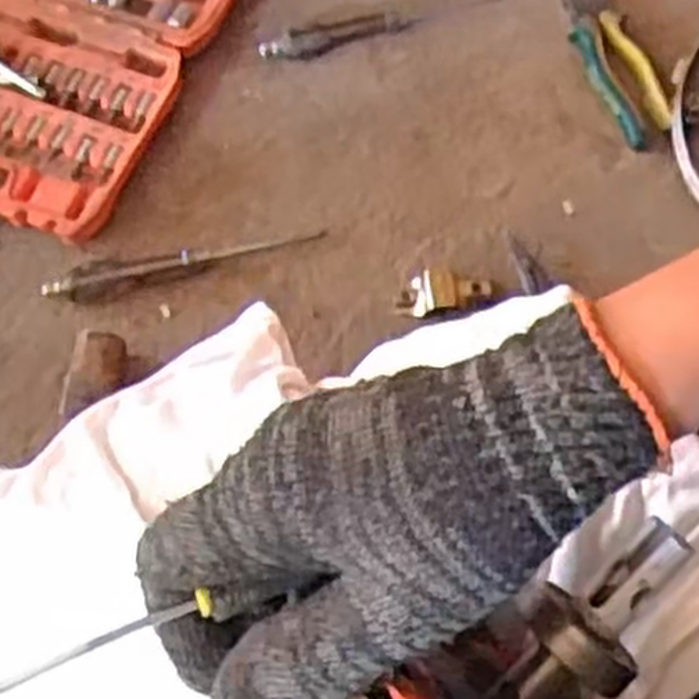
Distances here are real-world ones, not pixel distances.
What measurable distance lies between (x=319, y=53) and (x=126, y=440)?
0.51m

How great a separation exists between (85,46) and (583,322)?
2.232 feet

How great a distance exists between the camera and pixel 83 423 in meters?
0.48

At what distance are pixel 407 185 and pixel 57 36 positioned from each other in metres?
0.31

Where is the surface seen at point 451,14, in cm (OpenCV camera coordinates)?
(8.6, -28.3, 91.8)

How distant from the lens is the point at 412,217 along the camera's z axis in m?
0.84

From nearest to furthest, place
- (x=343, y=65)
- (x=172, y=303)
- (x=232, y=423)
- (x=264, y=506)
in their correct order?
(x=264, y=506) → (x=232, y=423) → (x=172, y=303) → (x=343, y=65)

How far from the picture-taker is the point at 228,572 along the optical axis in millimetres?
305

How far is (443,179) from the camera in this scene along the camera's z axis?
0.86m

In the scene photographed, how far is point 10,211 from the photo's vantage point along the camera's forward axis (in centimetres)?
81.1

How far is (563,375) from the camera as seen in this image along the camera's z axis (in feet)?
0.94

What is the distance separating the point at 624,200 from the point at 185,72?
362 millimetres

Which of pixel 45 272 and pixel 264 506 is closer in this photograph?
pixel 264 506

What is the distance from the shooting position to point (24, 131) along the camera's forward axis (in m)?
0.84

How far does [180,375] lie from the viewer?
52.2cm

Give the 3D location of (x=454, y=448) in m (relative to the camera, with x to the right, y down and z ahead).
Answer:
(0.027, 0.025, 0.285)

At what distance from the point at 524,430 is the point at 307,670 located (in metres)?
0.09

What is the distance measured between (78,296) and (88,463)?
363mm

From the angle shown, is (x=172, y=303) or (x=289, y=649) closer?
(x=289, y=649)

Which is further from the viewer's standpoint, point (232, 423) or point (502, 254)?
point (502, 254)

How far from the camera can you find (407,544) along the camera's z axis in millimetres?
284

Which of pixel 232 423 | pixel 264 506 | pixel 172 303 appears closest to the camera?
pixel 264 506

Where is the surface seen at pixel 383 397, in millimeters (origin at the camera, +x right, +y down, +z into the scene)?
(9, 13, 304)
